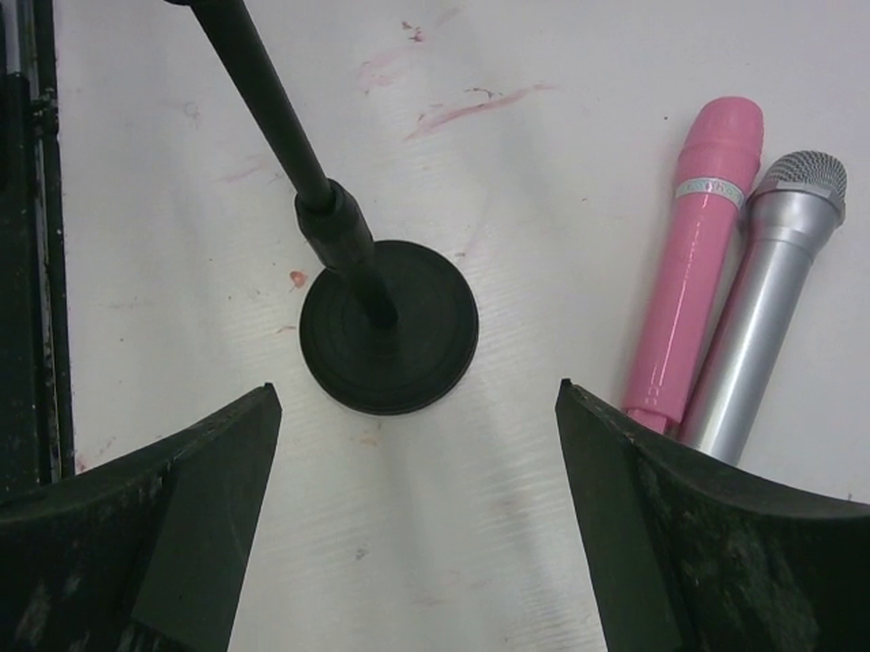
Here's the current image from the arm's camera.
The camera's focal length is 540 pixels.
[INFO] axial distance tip to the pink microphone at x=721, y=156: 19 cm
